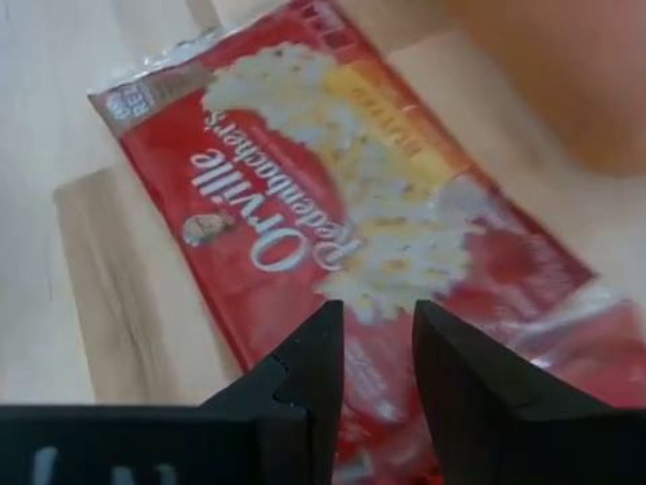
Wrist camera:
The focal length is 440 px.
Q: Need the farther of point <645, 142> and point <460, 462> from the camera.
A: point <645, 142>
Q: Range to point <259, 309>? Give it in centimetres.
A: 13.9
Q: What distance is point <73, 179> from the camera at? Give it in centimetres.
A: 17.8
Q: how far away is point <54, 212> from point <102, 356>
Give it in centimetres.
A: 6.3
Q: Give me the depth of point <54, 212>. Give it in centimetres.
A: 17.4
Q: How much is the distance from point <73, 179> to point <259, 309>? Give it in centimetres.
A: 10.0
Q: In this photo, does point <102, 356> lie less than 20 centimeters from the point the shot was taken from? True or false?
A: True
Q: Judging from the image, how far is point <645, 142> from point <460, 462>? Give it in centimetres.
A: 13.0
